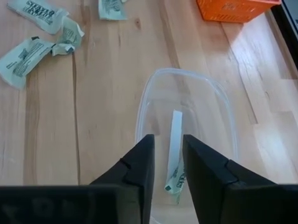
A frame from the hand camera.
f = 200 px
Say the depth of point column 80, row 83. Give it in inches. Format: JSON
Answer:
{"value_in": 8.6}
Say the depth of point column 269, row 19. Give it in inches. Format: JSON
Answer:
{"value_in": 14.3}
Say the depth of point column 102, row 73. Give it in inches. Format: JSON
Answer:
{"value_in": 9.0}
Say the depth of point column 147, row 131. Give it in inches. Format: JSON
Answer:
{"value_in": 8.7}
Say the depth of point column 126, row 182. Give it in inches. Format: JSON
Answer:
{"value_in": 2.4}
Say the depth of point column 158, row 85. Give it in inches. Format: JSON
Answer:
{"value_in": 9.6}
